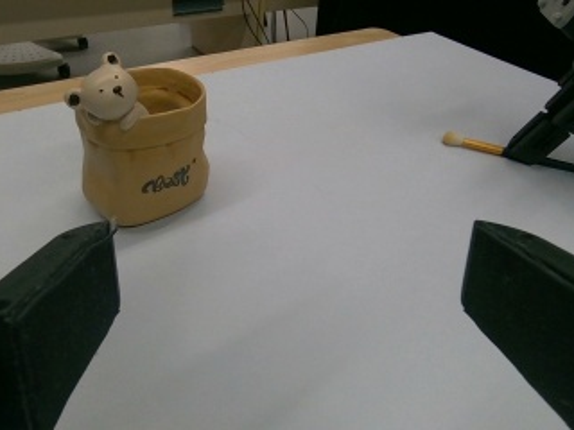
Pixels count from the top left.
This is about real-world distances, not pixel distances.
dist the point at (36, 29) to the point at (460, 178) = 136 centimeters
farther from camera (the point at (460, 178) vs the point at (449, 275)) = The point at (460, 178)
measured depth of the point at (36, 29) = 115 centimeters
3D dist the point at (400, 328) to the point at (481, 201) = 15 centimeters
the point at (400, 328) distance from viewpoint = 22 centimeters
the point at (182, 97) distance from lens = 26 centimeters
